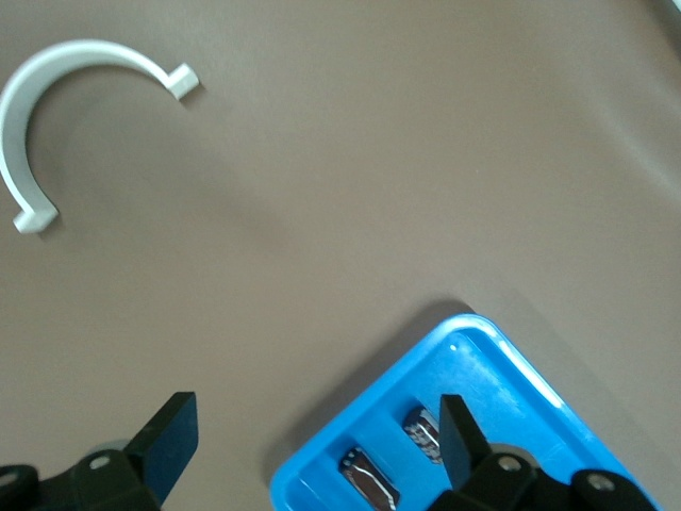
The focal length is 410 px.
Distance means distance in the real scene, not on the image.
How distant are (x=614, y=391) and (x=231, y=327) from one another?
382mm

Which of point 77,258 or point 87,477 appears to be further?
point 77,258

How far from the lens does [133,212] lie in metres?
0.371

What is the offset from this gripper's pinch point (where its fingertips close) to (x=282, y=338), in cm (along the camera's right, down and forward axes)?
(-4.7, 1.1, 22.4)

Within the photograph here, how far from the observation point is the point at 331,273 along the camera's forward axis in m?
0.384

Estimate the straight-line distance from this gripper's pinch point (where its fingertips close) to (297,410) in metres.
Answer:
0.249

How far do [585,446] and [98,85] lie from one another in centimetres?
55.1

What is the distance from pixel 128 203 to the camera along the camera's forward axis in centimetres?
37.0

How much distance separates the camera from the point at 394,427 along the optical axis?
0.400m

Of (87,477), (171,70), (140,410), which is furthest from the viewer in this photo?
(140,410)

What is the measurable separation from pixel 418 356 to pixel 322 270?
0.377 ft

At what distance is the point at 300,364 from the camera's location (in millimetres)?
392

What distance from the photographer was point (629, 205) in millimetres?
389

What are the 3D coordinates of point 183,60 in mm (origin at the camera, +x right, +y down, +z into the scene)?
(-141, -176, 360)

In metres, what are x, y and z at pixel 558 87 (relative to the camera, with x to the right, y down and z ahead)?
(0.196, -0.158, 0.375)

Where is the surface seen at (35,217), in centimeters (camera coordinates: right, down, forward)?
(-26.3, -3.6, 34.9)

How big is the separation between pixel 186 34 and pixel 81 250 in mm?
215

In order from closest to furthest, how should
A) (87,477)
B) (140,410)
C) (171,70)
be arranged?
(87,477) → (171,70) → (140,410)

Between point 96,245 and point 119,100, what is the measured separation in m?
0.131

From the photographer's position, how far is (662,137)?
15.09 inches

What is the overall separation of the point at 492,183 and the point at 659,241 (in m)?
0.174

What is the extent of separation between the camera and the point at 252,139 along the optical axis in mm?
369

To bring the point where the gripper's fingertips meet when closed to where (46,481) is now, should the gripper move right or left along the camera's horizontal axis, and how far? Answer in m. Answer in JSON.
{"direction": "left", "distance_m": 0.065}

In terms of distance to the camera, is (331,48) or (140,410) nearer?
(331,48)

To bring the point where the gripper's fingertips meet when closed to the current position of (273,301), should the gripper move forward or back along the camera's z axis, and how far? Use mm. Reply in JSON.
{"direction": "forward", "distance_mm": 220}

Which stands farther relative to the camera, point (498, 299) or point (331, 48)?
point (498, 299)

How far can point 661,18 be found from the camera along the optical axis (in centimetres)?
37.2
